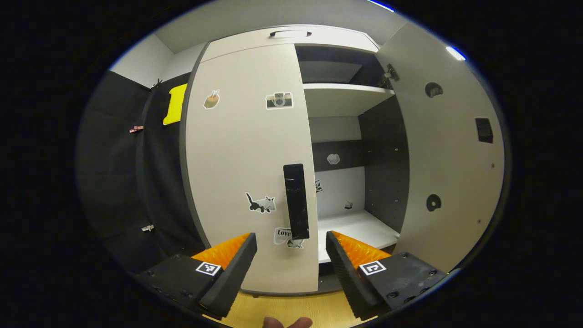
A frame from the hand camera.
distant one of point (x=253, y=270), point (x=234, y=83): point (x=253, y=270)
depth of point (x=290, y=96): 0.244 metres
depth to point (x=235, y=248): 0.105 metres
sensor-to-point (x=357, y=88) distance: 0.275 metres
